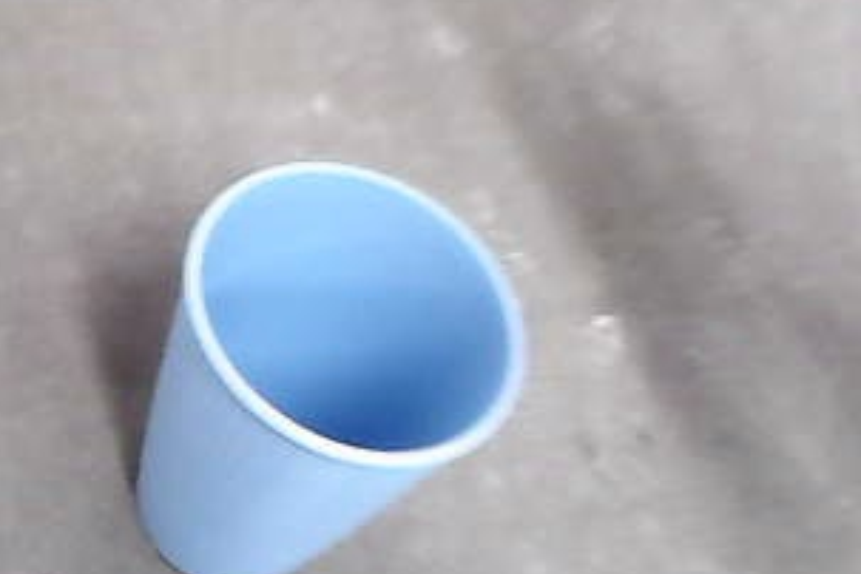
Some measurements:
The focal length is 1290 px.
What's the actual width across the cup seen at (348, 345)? 10.7 centimetres
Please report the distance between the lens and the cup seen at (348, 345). 36.2 centimetres
